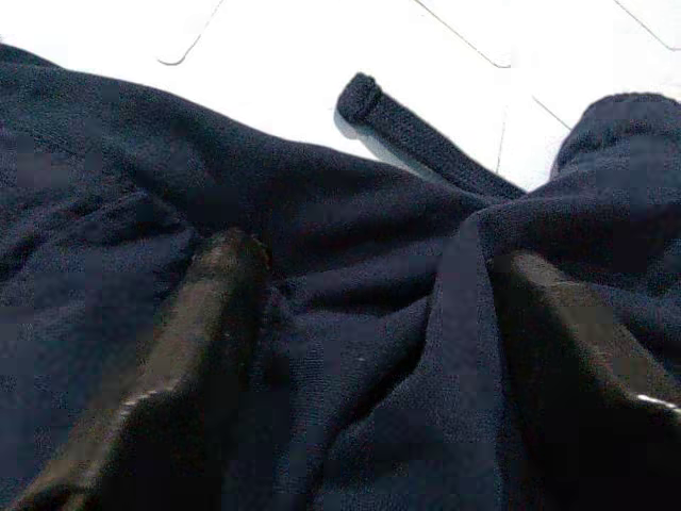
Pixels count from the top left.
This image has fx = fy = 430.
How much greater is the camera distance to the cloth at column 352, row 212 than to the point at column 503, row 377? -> 2.6 centimetres
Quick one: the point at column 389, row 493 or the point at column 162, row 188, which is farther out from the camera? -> the point at column 162, row 188
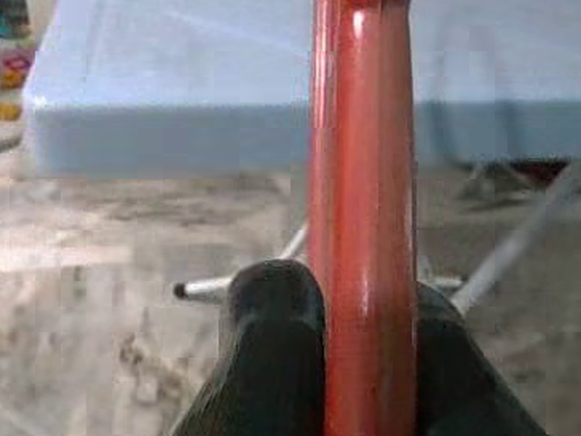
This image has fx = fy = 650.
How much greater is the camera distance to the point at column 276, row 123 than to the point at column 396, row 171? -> 27.1 centimetres
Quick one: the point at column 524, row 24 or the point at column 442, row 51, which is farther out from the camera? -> the point at column 524, row 24
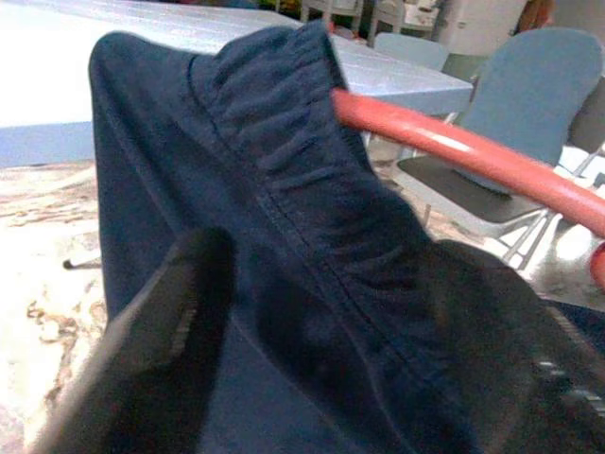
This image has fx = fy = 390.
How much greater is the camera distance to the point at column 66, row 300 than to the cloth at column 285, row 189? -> 94.6 centimetres
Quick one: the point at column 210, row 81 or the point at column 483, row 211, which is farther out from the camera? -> the point at column 483, row 211
